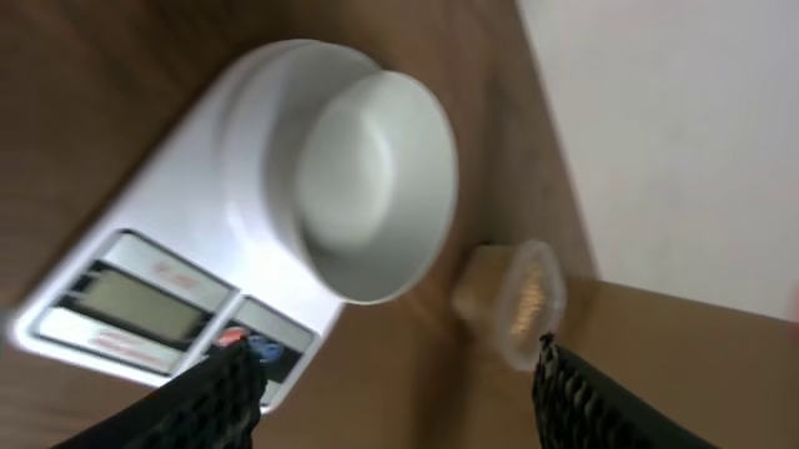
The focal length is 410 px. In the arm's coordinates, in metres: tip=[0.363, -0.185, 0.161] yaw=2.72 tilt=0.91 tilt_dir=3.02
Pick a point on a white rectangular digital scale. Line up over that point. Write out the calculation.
White rectangular digital scale: pixel (170, 282)
Where the gripper would land: (149, 250)
Offset right in the picture ~ 0.008 m
Offset up in the picture ~ -0.018 m
Picture right, in the arm's axes = (cos(yaw), sin(yaw)) = (cos(2.72), sin(2.72)) = (-0.912, 0.409)
Picture up, in the arm's axes = (-sin(yaw), cos(yaw)) = (-0.409, -0.912)
Move = offset right * picture right + offset up * picture up = 0.008 * (-0.912, 0.409) + (-0.018) * (-0.409, -0.912) = (0.000, 0.020) m
Target = tip + move = (0.363, -0.185) + (0.000, 0.020) = (0.363, -0.165) m
Length of the move = sqrt(0.000**2 + 0.020**2) = 0.02000 m
Lined up already (within 0.02 m)? 0.02000 >= 0.02, so no
